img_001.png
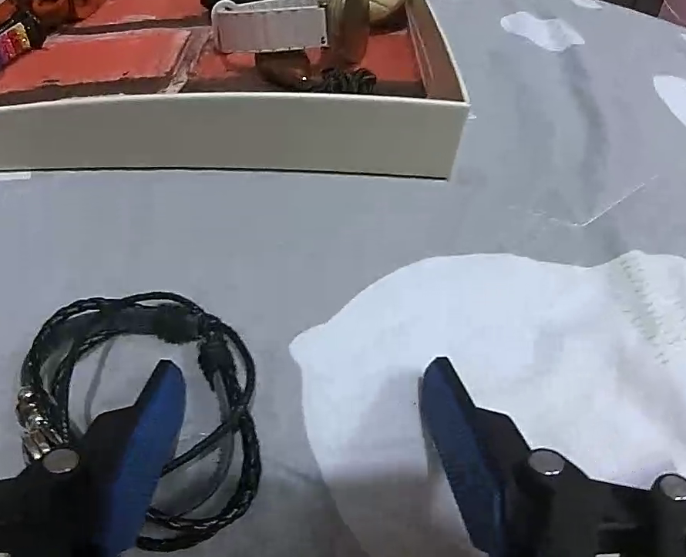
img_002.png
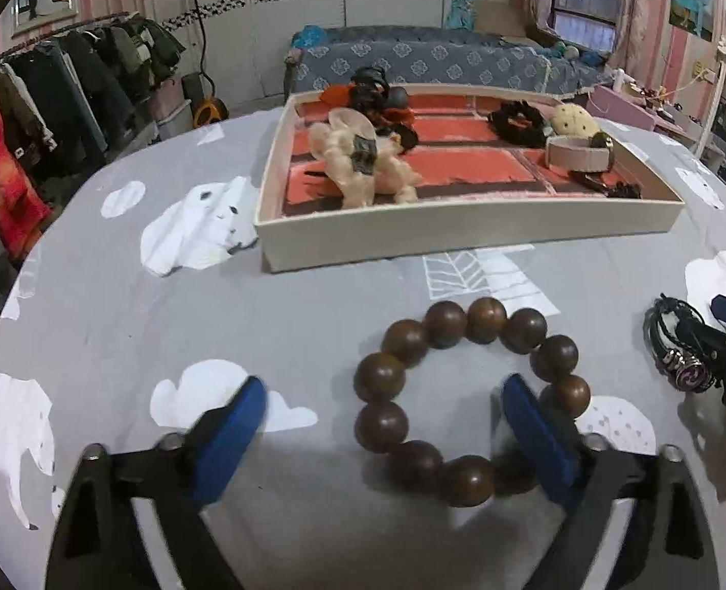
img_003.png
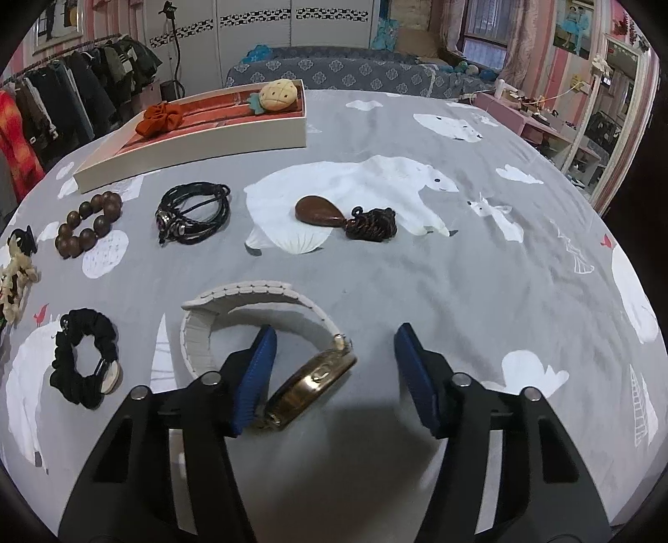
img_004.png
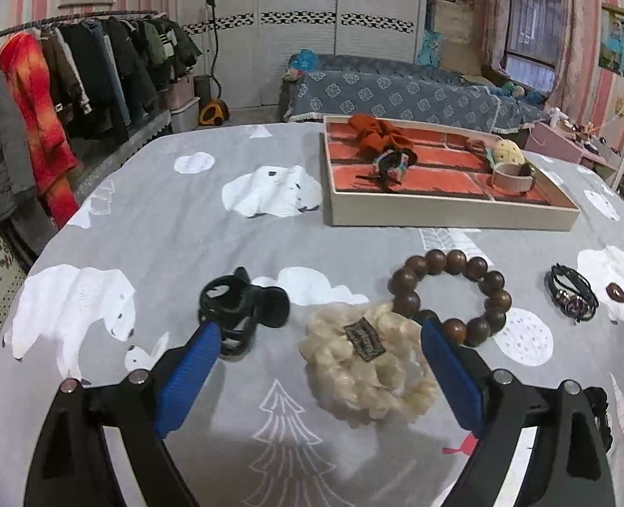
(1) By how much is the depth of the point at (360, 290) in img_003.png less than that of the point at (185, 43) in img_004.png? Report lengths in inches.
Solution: 59.3
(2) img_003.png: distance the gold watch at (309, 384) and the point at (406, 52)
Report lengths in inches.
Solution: 149.9
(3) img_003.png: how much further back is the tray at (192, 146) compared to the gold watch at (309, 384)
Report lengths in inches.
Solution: 5.3
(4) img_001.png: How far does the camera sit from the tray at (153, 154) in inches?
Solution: 6.4
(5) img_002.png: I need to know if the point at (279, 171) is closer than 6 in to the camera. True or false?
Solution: false
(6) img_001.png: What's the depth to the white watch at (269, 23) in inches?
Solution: 7.4
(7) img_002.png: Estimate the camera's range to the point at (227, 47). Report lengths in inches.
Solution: 86.6
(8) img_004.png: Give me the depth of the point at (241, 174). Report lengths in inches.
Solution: 12.3
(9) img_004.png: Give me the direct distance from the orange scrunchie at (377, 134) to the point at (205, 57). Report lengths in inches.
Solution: 133.4
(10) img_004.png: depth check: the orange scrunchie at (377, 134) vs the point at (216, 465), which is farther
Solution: orange scrunchie at (377, 134)
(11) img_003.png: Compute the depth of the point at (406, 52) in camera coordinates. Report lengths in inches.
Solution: 95.3
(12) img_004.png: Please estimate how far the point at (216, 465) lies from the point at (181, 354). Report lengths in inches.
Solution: 3.2
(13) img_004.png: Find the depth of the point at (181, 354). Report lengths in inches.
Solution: 3.3
